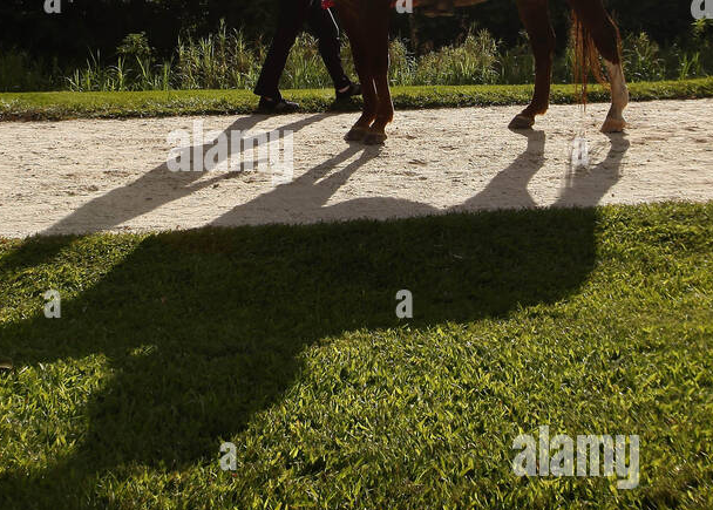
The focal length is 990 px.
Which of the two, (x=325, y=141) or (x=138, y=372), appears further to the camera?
(x=325, y=141)

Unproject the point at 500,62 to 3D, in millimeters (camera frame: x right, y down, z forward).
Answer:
(2386, -3256, 17059)

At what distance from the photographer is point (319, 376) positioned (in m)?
4.09

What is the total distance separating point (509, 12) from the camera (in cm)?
3214

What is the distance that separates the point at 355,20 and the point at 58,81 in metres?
10.4

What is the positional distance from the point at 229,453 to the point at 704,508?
57.4 inches

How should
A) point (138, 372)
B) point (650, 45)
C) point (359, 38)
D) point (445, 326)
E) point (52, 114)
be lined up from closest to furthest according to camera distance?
1. point (138, 372)
2. point (445, 326)
3. point (359, 38)
4. point (52, 114)
5. point (650, 45)

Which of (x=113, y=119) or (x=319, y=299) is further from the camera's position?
(x=113, y=119)

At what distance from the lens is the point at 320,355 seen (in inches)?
171

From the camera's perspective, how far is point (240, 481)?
10.4ft

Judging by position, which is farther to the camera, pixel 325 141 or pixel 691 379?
pixel 325 141

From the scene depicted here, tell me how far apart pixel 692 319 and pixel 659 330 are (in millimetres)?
265

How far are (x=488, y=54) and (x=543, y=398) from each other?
13301 mm

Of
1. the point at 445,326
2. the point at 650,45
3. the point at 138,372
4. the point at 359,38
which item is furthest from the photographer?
the point at 650,45

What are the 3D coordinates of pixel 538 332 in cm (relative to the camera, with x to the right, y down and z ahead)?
(82, 35, 474)

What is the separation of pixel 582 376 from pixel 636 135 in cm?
528

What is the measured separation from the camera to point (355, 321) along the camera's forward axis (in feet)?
16.1

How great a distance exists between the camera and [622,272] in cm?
569

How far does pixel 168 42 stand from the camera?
31.7 meters

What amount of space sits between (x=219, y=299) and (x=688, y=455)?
8.02 feet

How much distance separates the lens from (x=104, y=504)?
118 inches

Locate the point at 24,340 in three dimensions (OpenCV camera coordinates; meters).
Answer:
(-1.53, 0.40, 4.44)

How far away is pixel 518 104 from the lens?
10565 mm
